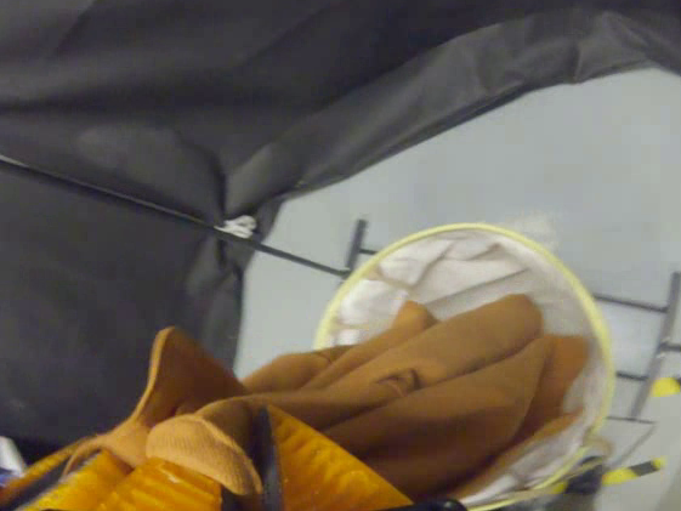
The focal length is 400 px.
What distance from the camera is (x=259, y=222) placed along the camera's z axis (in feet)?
4.071

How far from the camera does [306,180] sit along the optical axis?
111.7 centimetres

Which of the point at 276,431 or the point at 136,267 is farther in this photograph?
the point at 136,267

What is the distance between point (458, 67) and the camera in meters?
0.751

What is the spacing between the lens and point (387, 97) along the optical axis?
860 millimetres

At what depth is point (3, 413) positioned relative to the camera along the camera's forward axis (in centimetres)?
73.3

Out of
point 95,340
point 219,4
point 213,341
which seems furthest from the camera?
point 213,341

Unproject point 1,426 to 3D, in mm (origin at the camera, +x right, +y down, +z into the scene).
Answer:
(-949, 597, 711)

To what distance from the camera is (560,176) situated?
27.08 inches

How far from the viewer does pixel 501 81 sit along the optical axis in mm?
736

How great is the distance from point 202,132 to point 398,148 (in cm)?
48.1

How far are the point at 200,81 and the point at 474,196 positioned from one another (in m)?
0.632

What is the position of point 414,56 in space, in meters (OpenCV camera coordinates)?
(0.194, -0.490, 0.754)

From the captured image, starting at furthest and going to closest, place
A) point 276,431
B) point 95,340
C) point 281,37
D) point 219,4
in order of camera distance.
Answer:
point 95,340
point 281,37
point 219,4
point 276,431

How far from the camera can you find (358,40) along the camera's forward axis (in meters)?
0.676

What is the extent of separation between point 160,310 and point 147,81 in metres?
0.839

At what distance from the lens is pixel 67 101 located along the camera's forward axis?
0.576 m

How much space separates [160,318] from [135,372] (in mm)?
237

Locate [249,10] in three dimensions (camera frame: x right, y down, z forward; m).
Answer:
(-0.121, -0.480, 0.534)

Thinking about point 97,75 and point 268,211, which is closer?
point 97,75

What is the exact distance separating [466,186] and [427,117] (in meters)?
0.197

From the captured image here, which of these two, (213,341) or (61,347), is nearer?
(61,347)

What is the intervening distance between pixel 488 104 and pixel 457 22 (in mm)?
222
